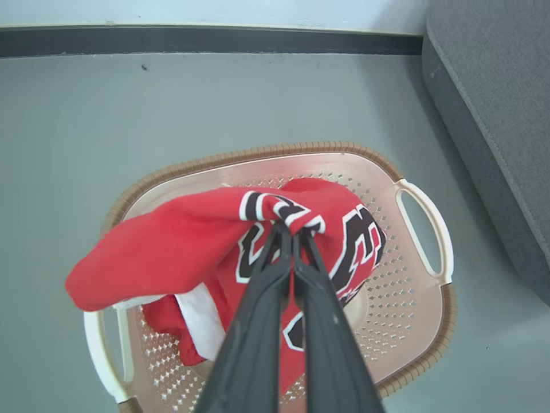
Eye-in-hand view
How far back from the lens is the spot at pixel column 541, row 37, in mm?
301 millimeters, roughly.
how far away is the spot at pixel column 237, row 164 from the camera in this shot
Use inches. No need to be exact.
Approximately 11 inches.
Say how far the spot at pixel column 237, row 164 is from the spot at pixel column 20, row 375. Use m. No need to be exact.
The distance is about 0.34 meters.
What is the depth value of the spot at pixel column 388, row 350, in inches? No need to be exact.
The depth is 10 inches.
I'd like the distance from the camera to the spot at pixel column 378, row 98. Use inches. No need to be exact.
About 21 inches from the camera.
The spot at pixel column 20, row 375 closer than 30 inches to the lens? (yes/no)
Yes
